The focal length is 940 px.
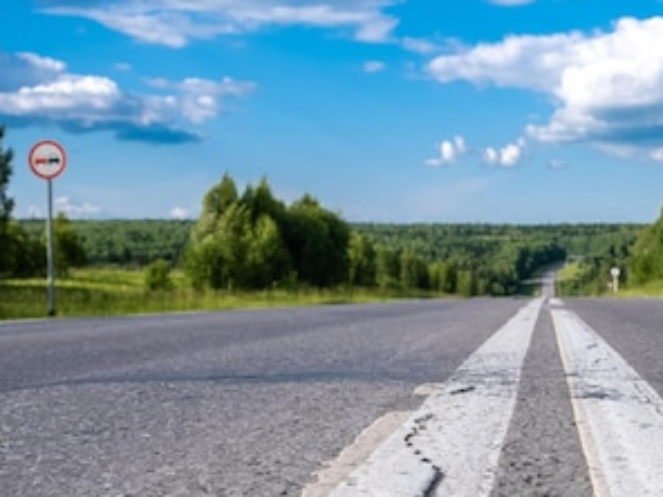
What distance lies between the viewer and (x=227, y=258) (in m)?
55.4

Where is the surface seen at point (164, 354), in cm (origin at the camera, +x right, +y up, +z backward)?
(-118, -77, -680)

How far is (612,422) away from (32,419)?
6.98ft

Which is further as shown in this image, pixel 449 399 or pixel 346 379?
pixel 346 379

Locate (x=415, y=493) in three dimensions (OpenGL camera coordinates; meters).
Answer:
(0.20, -0.57, -2.14)

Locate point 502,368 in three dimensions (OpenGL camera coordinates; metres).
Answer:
(0.96, -0.67, -5.12)

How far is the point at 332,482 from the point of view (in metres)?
2.31

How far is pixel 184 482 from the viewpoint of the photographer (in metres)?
2.41

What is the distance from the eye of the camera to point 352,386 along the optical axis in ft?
14.6

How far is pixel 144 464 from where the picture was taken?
2664mm

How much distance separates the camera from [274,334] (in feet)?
30.2

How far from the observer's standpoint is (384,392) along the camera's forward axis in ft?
13.7

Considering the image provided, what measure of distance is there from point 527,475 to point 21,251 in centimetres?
5186

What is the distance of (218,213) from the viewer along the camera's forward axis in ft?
200

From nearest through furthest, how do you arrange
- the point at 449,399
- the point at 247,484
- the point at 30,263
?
the point at 247,484 → the point at 449,399 → the point at 30,263

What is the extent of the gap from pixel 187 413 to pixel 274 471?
4.06 ft

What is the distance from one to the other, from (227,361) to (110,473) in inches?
138

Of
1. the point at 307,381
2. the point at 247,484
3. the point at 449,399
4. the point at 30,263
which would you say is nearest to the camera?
the point at 247,484

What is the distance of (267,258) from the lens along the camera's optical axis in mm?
58464

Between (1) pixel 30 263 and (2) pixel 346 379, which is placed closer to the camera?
(2) pixel 346 379

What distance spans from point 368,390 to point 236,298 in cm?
2511

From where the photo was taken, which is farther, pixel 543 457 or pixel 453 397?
pixel 453 397

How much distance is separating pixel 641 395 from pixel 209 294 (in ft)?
77.4
